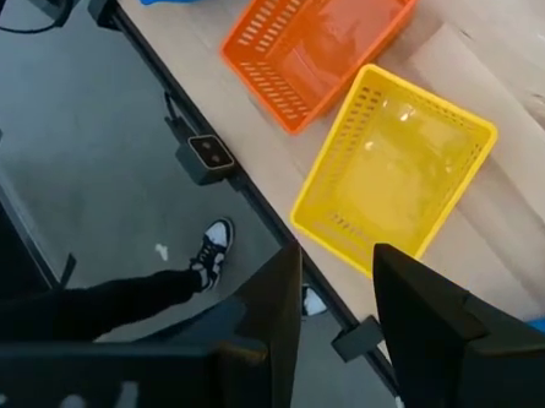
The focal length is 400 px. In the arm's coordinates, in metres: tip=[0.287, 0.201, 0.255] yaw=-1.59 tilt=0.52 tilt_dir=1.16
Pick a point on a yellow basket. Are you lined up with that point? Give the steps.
Yellow basket: at (397, 181)
Spot straight below the gripper: (460, 168)
Error right in the image ≈ -0.056 m
Error up in the image ≈ -0.016 m
Image right, in the arm's axes = (cos(yaw), sin(yaw)) = (cos(-1.59), sin(-1.59)) = (-0.019, -1.000)
Image up, in the arm's axes = (-sin(yaw), cos(yaw)) = (1.000, -0.019)
Move = error right × image right + error up × image up = -0.056 × (-0.019, -1.000) + (-0.016) × (1.000, -0.019) = (-0.015, 0.056) m
Target = tip + move = (0.287, 0.201) + (-0.015, 0.056) = (0.272, 0.257) m
Length of the move = √((-0.015)² + 0.056²) = 0.058 m
Lined up (within 0.02 m)? 0.058 ≥ 0.02, so no
